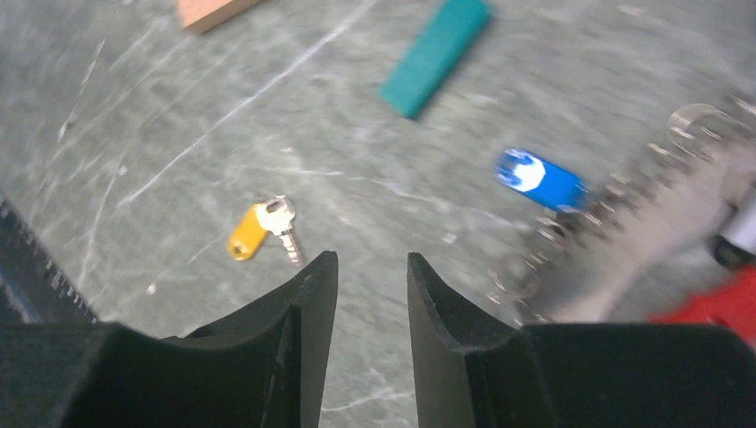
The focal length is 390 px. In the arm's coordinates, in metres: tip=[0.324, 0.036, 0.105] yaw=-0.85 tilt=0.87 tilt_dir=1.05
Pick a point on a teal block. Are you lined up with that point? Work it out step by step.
Teal block: at (445, 40)
Spot straight below the gripper: (433, 233)
Offset right in the picture ≈ 0.010 m
Offset up in the picture ≈ 0.111 m
Picture right, in the arm's axes = (cos(yaw), sin(yaw)) = (cos(-0.85), sin(-0.85)) = (0.660, -0.751)
Picture up, in the arm's axes = (-sin(yaw), cos(yaw)) = (0.751, 0.660)
Move = offset right × picture right + offset up × picture up = 0.010 × (0.660, -0.751) + 0.111 × (0.751, 0.660) = (0.090, 0.066) m
New position = tip + move = (0.324, 0.036) + (0.090, 0.066) = (0.414, 0.102) m
Distance to move = √(0.090² + 0.066²) = 0.112 m
Lined up (within 0.02 m)? 0.112 ≥ 0.02, so no
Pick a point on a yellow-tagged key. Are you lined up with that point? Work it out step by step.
Yellow-tagged key: at (248, 236)
Spot straight below the gripper: (433, 233)
Offset right in the picture ≈ -0.139 m
Offset up in the picture ≈ -0.008 m
Picture right, in the arm's axes = (cos(yaw), sin(yaw)) = (cos(-0.85), sin(-0.85)) = (0.660, -0.751)
Picture up, in the arm's axes = (-sin(yaw), cos(yaw)) = (0.751, 0.660)
Move = offset right × picture right + offset up × picture up = -0.139 × (0.660, -0.751) + (-0.008) × (0.751, 0.660) = (-0.098, 0.099) m
New position = tip + move = (0.324, 0.036) + (-0.098, 0.099) = (0.226, 0.135) m
Distance to move = √((-0.098)² + 0.099²) = 0.139 m
Lined up (within 0.02 m)? 0.139 ≥ 0.02, so no
